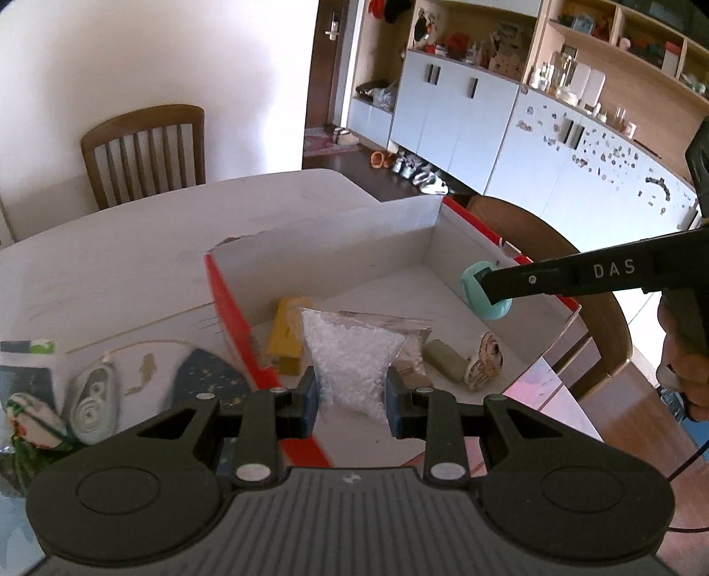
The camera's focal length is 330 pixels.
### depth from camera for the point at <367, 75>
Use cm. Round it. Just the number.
262

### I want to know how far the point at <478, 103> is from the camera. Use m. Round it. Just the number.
1.74

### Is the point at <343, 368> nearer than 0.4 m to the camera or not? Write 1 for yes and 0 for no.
1

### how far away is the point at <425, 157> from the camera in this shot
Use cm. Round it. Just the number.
231

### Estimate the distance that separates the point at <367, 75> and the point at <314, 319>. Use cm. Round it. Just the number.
321

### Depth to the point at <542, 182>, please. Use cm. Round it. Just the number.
161

